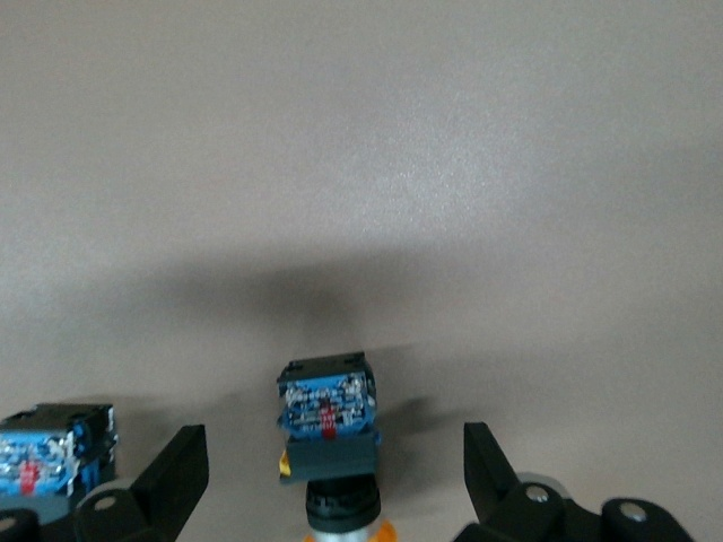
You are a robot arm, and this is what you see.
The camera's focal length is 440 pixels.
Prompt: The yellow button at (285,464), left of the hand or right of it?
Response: left

